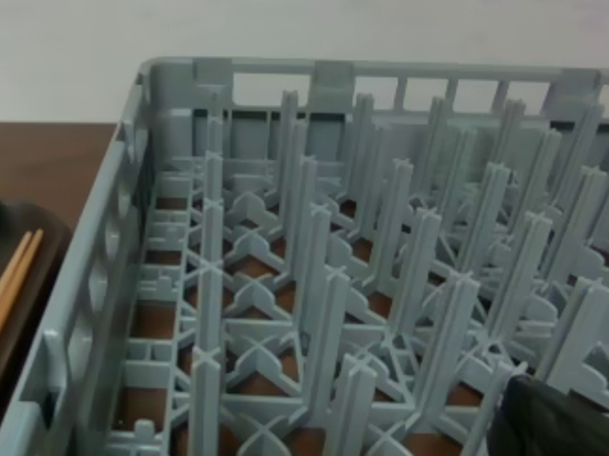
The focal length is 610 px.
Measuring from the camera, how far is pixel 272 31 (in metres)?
0.559

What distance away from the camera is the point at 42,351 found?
0.566 feet

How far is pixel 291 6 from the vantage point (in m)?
0.550

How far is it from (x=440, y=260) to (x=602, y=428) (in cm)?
34.9

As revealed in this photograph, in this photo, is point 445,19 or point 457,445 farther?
point 445,19

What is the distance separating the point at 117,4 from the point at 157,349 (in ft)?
1.141

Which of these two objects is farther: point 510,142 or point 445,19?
point 445,19

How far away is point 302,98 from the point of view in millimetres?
509

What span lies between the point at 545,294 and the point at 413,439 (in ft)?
0.506

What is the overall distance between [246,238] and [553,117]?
0.236 m

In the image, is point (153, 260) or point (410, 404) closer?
point (410, 404)

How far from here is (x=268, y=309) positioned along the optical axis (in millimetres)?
364

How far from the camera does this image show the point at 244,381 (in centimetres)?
31.9

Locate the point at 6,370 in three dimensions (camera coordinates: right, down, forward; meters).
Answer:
(-0.153, 0.074, 0.296)

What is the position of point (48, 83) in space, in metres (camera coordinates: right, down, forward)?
(-0.247, -0.140, 0.555)

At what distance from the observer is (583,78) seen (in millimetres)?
470

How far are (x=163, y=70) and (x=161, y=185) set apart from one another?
0.290ft

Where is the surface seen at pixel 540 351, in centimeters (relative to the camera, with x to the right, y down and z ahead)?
(12.3, 6.6, 36.1)

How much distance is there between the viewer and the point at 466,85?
52.6 cm

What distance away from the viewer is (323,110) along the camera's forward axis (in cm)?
48.3

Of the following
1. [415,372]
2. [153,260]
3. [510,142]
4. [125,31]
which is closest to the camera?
[415,372]

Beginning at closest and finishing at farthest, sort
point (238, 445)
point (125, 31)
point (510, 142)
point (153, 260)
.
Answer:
1. point (238, 445)
2. point (153, 260)
3. point (510, 142)
4. point (125, 31)

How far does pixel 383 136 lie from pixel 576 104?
13.6 centimetres
